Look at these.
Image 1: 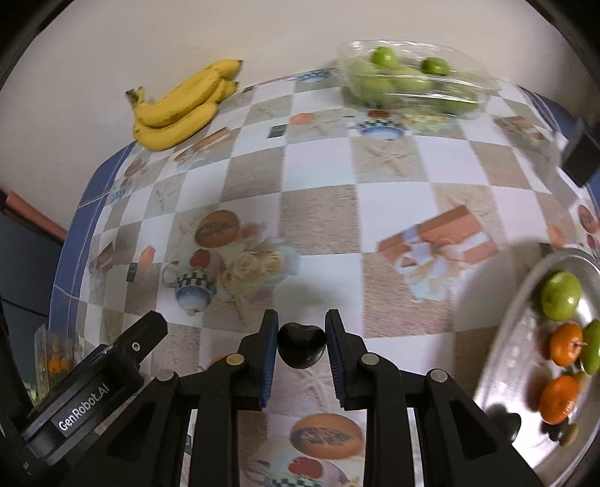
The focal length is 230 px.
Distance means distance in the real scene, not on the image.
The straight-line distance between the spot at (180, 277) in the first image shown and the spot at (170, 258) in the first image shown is 3 cm.
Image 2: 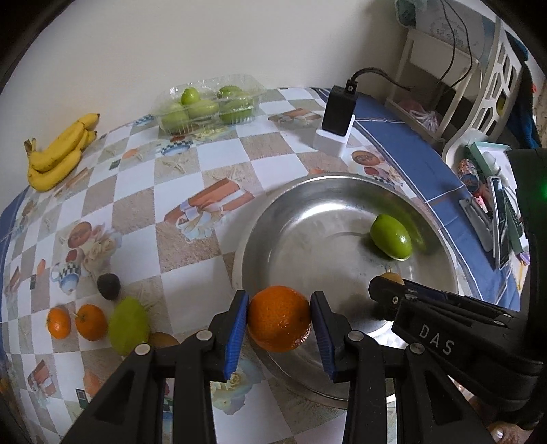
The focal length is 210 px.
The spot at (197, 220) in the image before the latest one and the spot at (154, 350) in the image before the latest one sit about 14 cm from each other.
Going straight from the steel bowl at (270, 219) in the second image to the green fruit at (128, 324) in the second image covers 16 cm.
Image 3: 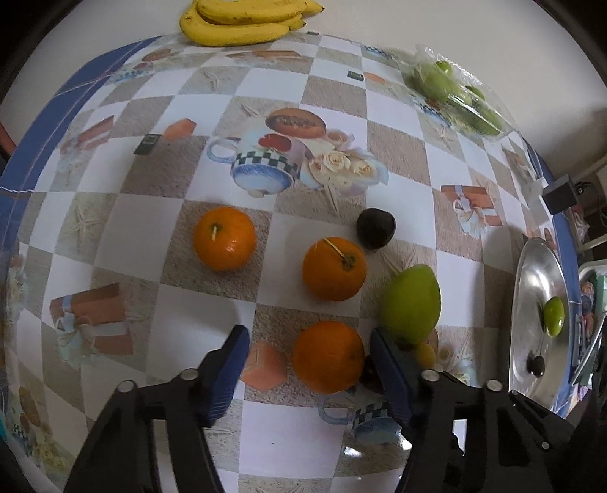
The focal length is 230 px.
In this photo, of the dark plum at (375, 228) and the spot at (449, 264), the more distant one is the spot at (449, 264).
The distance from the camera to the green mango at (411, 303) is 12 cm.
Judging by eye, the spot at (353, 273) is 12 cm from the camera.
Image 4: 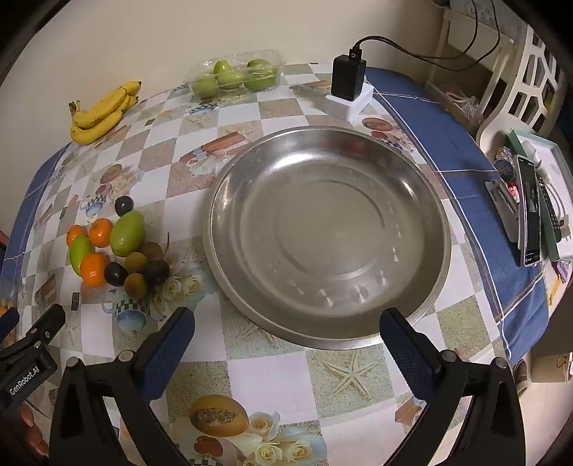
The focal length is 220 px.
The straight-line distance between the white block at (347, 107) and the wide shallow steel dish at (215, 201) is 23 cm.
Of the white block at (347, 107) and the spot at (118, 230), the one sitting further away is the white block at (347, 107).
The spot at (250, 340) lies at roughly 17 cm from the camera.
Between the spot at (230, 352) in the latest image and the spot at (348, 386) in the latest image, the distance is 10 cm.
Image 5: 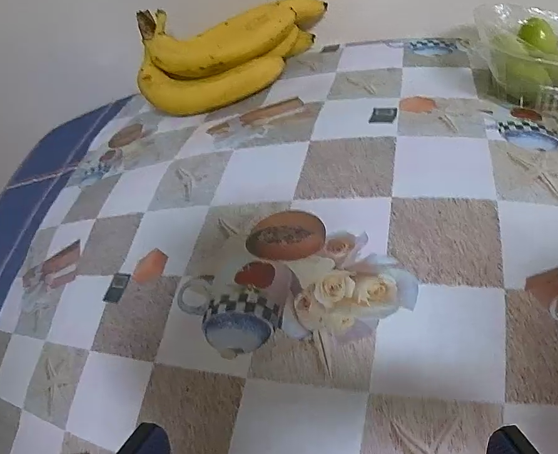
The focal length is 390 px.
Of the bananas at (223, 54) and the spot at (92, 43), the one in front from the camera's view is the bananas at (223, 54).
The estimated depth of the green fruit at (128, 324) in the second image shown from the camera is 13 cm.
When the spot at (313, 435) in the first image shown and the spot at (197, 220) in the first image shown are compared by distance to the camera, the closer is the spot at (313, 435) in the first image shown.
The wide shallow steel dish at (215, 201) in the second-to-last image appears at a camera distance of 19 cm.
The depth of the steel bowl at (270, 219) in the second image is 19 cm.
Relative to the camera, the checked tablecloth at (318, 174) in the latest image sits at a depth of 27 cm.
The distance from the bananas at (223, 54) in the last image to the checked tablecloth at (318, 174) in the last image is 18 cm.
